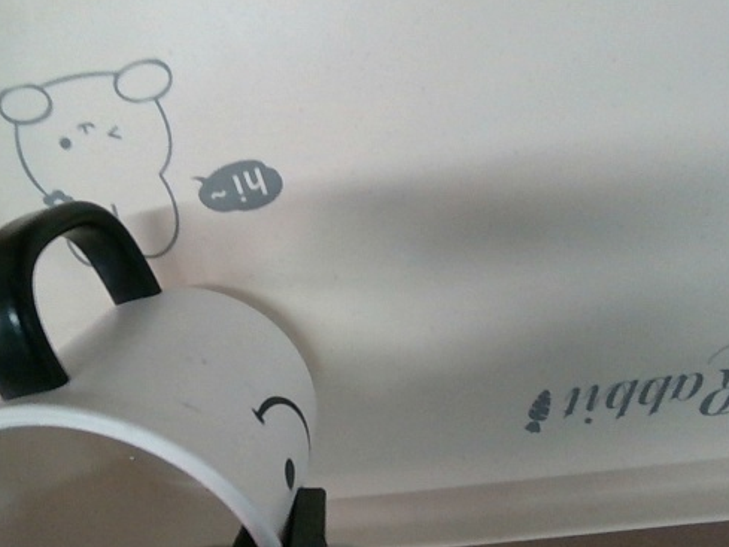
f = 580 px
Operator: which is nearer, the point at (39,456) or the point at (319,388)
Robot: the point at (39,456)
Operator: Estimate the distance between the camera and the point at (705,201).
Robot: 19.3 centimeters
Operator: how far is the point at (470,88) from the point at (562,149) in real life
Robot: 3.5 centimeters
Operator: Estimate the camera's range to the point at (562,149).
Robot: 18.8 centimeters
Operator: Is the point at (656,58) out past 40 centimeters from the camera? (Y/N)
Robot: N
Operator: How far from the camera would you say the point at (310,161) is?
Robot: 18.9 centimeters
